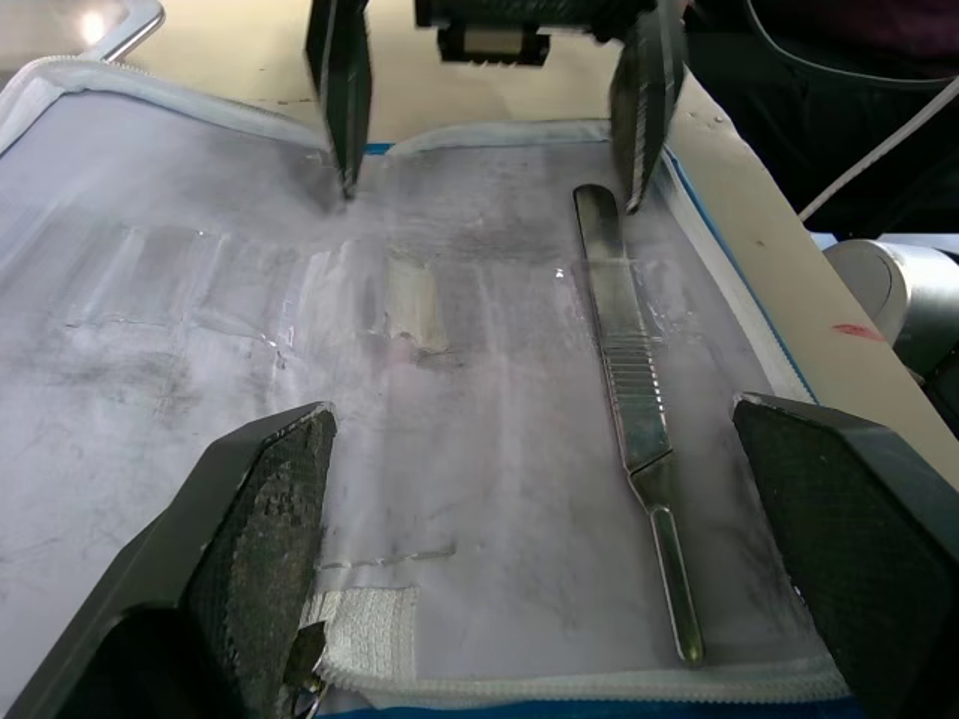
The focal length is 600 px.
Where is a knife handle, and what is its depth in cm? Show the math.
Pixel: (684, 620)
Opposite edges: (658, 505), (694, 665)
Apparent size = √((694 − 658)² + (665 − 505)²) = 164 px
Real size ≈ 2.3 cm
Distance from the camera = focal length × real size ÷ apparent size = 600 × 2.3 ÷ 164 = 8.4 cm
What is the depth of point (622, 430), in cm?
10.3
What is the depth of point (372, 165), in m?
0.17
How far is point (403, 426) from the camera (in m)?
0.10
